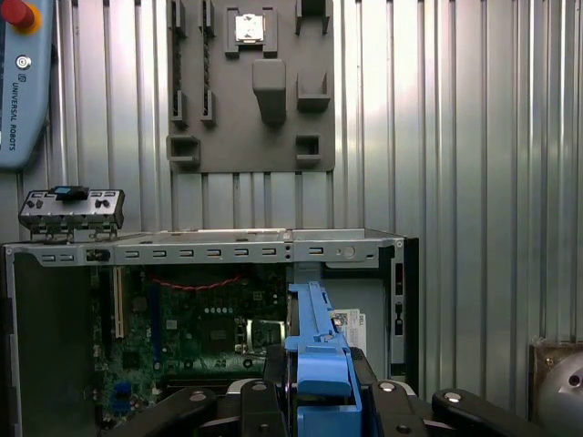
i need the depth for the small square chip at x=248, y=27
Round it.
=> About 43 cm.
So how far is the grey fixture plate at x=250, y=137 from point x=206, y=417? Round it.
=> About 39 cm.
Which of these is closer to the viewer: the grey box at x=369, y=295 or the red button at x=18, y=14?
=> The grey box.
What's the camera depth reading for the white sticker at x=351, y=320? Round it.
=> About 31 cm.
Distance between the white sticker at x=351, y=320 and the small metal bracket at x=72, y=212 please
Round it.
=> About 27 cm.
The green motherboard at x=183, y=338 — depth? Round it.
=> About 45 cm.
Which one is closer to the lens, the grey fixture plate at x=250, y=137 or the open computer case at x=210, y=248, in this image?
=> The open computer case.
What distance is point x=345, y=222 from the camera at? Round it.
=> About 47 cm.
